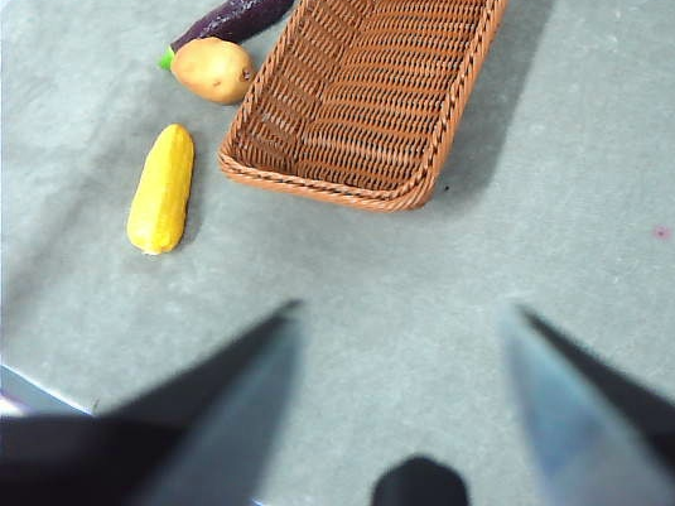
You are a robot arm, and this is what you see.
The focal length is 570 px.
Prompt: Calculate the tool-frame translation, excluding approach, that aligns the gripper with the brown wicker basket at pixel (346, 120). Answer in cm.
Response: left by 5.9 and down by 4.3

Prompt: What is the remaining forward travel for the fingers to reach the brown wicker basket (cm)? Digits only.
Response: 38.2

